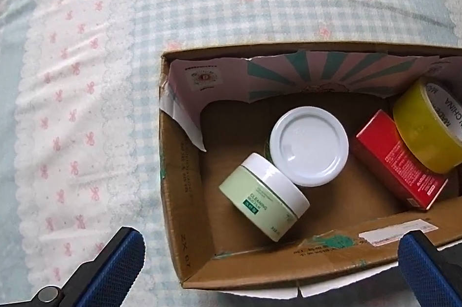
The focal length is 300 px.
<question>Suppose a detector swapped the horizontal pixel positions of the yellow tape roll and the green cream jar at (260, 201), with x growing rightward. Would the x-value it gives the green cream jar at (260, 201) be too small or too large?
A. too large
B. too small</question>
<answer>A.</answer>
<question>If the robot shifts sideways to the camera's left, does it go away from or toward the yellow tape roll?
A. away from
B. toward</question>
<answer>A.</answer>
<question>Does a band rising from the image's bottom edge touch the green cream jar at (260, 201) before it touches the yellow tape roll?
A. no
B. yes</question>
<answer>B.</answer>
